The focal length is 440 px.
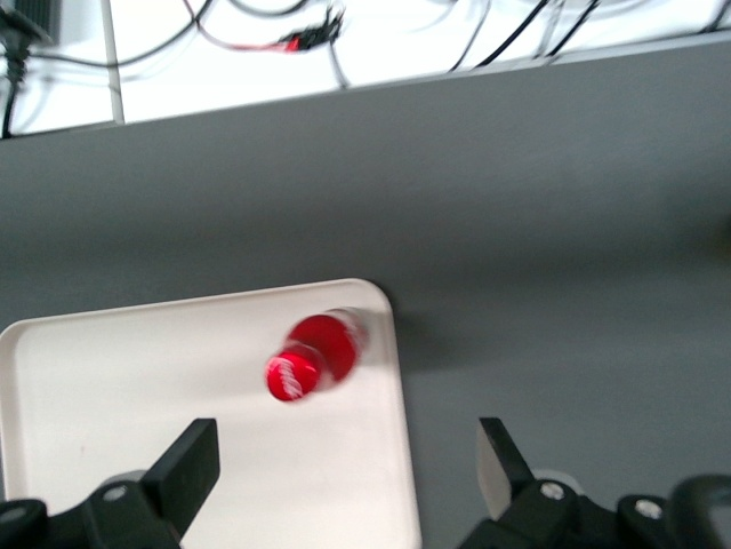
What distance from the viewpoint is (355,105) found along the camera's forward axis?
1.328 feet

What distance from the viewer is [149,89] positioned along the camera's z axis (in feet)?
1.395

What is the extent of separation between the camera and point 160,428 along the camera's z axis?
407mm

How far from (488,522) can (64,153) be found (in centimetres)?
49.0

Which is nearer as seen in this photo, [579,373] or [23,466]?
[579,373]

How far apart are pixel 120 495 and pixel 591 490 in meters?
0.406

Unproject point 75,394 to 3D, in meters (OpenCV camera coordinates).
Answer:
(-0.280, 0.113, 0.413)

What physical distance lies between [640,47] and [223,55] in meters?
0.387

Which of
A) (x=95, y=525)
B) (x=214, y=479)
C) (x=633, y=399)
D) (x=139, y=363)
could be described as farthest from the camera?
(x=139, y=363)

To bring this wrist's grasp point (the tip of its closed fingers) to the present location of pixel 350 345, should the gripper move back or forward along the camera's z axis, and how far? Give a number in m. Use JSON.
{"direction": "forward", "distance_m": 0.149}

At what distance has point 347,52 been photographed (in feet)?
1.353

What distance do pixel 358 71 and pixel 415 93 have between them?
59 millimetres

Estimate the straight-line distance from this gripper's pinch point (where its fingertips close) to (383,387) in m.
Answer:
0.247

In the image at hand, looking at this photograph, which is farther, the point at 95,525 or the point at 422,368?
the point at 422,368

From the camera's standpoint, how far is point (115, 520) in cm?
8.9

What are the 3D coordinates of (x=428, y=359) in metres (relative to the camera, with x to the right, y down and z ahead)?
(0.052, 0.076, 0.396)

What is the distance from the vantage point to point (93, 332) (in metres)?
0.414

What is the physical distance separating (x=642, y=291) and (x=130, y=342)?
47.0 cm

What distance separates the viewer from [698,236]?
1.268 ft

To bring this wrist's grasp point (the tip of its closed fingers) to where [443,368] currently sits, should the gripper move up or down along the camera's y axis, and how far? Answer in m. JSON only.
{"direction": "down", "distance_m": 0.031}

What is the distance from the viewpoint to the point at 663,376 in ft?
1.261

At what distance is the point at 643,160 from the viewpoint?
1.281 feet

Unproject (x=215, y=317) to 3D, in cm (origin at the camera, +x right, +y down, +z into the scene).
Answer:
(-14.4, 3.9, 40.7)

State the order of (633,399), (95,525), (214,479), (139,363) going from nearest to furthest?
(95,525) < (214,479) < (633,399) < (139,363)

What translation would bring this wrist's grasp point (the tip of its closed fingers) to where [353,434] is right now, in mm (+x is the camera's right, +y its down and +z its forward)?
(-6, 90, 242)

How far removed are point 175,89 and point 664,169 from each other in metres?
0.461
